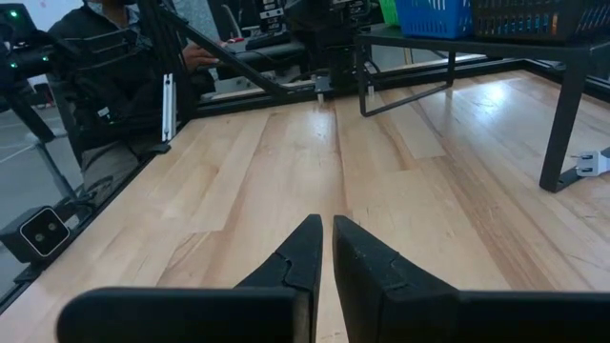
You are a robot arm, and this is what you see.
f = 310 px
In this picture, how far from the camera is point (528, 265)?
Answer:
240 mm or so.
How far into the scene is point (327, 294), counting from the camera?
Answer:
The depth is 250 mm.
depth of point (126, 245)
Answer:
Depth: 352 mm.
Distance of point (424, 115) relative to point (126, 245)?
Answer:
~472 mm
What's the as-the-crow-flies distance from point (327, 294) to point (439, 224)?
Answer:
That's roughly 130 mm.
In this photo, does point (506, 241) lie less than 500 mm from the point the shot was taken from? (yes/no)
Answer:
yes
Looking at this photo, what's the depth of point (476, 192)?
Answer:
325 mm.
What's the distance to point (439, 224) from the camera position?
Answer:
It's about 295 mm away.
